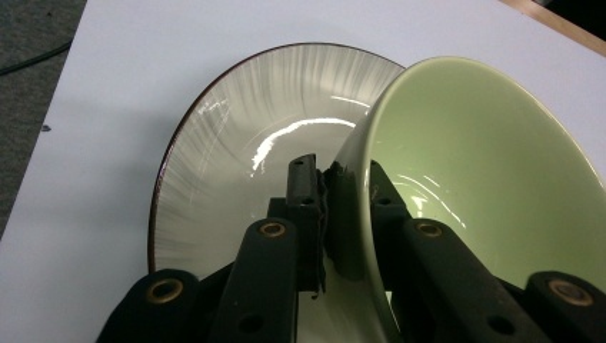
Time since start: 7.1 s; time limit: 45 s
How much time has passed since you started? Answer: 7.1 seconds
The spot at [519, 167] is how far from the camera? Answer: 16.5 centimetres.
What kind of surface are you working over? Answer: I'm working over a plain white surface.
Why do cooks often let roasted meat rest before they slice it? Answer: Resting helps the meat hold on to more of its juices when it is cut.
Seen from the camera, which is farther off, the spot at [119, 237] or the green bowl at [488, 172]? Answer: The green bowl at [488, 172].
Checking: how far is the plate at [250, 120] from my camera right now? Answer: 13.7 centimetres.
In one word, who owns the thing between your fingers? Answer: Unknown
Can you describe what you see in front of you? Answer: My black gripper is at the rim of a light green bowl, which is tilted over a pale plate with a dark rim. Both are above a plain white surface, and a bit of grey flooring shows at the edge of the view.
